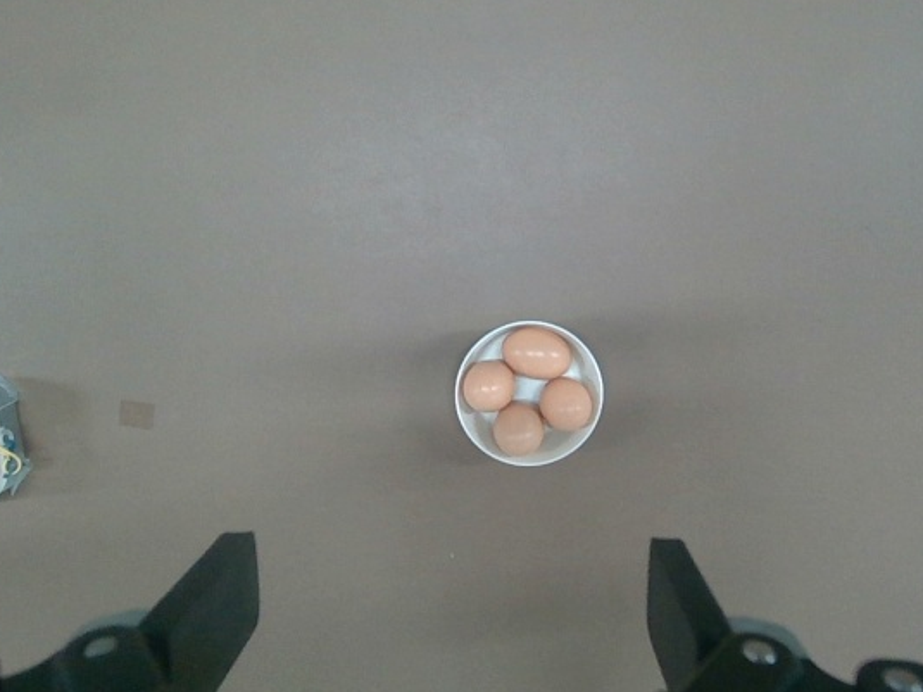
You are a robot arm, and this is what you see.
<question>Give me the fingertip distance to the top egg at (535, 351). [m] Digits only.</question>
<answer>0.377</answer>
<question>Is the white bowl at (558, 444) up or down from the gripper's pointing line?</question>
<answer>down</answer>
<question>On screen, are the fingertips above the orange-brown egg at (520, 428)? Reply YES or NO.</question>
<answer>NO.</answer>
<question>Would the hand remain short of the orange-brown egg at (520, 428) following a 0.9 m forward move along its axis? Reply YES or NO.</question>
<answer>NO.</answer>
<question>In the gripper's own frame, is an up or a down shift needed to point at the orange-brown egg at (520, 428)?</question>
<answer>down</answer>
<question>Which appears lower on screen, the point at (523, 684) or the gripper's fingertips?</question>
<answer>The point at (523, 684).</answer>
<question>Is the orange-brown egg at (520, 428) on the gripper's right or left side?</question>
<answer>right</answer>
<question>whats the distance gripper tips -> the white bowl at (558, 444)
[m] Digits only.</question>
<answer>0.393</answer>
